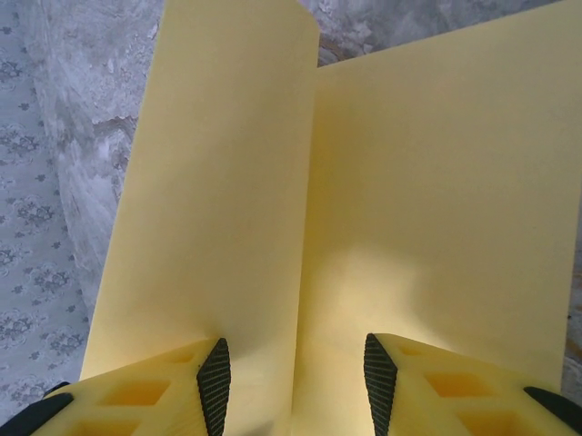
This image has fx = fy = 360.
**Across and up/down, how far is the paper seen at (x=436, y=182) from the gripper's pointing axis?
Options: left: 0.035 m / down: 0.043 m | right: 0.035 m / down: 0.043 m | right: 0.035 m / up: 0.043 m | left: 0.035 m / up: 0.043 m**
right: 0.035 m / up: 0.043 m

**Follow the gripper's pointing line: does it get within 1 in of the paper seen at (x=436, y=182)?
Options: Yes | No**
No

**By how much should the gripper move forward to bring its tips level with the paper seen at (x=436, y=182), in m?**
0.014 m

